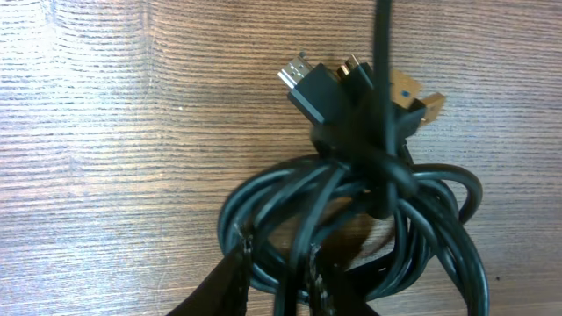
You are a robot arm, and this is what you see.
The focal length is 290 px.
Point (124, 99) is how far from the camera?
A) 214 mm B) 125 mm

B) 125 mm

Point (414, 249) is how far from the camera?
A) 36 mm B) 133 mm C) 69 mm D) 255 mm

B) 133 mm

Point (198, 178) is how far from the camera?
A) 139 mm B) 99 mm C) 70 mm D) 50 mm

A) 139 mm

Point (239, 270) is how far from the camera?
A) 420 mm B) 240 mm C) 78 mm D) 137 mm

C) 78 mm

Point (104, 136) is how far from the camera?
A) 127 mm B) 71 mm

A) 127 mm

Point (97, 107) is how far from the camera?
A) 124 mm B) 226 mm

A) 124 mm

